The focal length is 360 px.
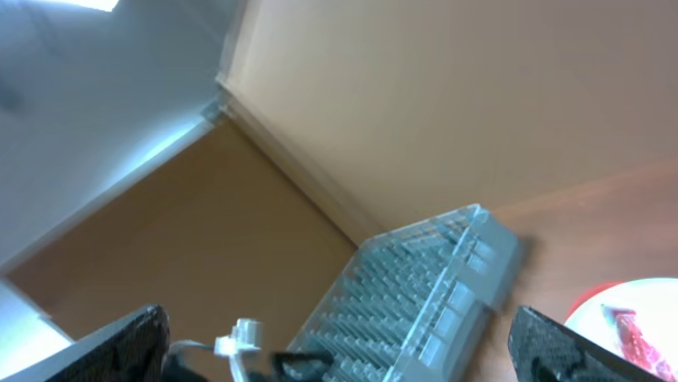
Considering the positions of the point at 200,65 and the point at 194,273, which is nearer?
the point at 194,273

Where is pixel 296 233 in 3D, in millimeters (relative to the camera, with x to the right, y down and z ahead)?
(-127, 127, 1072)

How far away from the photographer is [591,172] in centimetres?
62.9

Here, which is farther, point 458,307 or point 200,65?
point 200,65

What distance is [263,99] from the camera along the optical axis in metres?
1.049

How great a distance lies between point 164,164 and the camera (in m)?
1.005

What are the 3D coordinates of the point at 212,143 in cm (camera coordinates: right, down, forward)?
(-38.1, -14.4, 107.0)

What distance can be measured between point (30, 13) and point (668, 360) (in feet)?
10.206

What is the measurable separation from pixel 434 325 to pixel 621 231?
0.308 m

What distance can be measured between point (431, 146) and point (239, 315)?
2.134 ft

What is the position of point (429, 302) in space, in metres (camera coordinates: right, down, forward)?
(0.146, 0.180, 0.573)

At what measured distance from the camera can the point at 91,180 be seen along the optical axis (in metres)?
2.099

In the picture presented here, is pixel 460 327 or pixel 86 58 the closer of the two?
pixel 460 327

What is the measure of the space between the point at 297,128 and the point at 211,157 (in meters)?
0.271

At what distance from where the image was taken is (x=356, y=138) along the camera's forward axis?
0.936 metres

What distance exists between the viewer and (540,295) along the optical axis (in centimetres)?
54.8

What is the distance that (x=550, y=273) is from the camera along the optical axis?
0.566 metres

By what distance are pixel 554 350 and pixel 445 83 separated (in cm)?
65.7

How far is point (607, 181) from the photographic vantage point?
61.6 cm

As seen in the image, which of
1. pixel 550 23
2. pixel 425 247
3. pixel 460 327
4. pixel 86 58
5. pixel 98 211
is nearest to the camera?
pixel 550 23

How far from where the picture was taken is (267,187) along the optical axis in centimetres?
108.9

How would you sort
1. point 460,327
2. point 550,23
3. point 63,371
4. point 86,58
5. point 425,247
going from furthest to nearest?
1. point 86,58
2. point 425,247
3. point 460,327
4. point 550,23
5. point 63,371

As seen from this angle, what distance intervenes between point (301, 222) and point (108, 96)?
185.6cm
